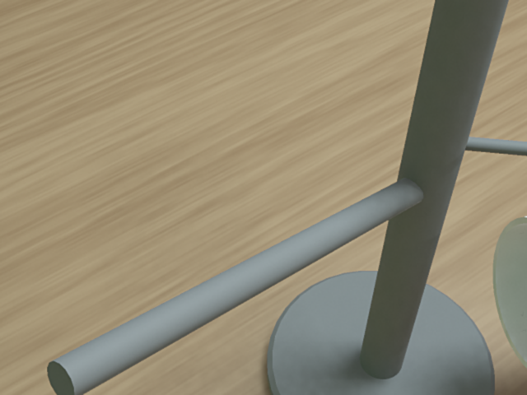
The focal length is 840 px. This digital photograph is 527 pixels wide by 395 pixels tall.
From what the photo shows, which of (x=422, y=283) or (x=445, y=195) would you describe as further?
(x=422, y=283)

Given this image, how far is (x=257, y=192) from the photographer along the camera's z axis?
1.944 feet

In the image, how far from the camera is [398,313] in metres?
0.430

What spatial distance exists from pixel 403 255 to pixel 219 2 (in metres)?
0.410

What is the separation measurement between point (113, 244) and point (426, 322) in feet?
0.691

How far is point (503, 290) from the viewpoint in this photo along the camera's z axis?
42.0cm

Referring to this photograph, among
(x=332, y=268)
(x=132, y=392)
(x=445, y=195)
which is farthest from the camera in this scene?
(x=332, y=268)

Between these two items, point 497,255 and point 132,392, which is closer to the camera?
point 497,255

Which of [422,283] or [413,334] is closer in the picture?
[422,283]

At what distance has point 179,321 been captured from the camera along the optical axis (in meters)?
0.259

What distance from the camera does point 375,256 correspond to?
21.95 inches

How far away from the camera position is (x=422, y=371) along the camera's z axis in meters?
0.486

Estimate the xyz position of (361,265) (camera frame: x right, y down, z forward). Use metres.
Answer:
(0.064, 0.045, 0.553)

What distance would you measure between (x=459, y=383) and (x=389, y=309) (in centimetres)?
8.6

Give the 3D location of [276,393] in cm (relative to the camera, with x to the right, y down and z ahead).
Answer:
(0.7, 11.2, 47.7)

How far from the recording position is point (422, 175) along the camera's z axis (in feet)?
1.155

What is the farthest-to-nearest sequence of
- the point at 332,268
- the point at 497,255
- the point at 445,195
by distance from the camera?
the point at 332,268 → the point at 497,255 → the point at 445,195

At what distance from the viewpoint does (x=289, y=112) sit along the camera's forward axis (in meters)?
0.647

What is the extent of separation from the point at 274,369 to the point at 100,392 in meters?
0.103

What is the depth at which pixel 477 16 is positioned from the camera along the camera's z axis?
288mm

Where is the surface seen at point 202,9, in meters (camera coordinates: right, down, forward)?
(-0.053, -0.164, 0.729)

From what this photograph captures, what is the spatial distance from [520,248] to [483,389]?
0.348 feet

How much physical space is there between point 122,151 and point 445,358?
276 mm
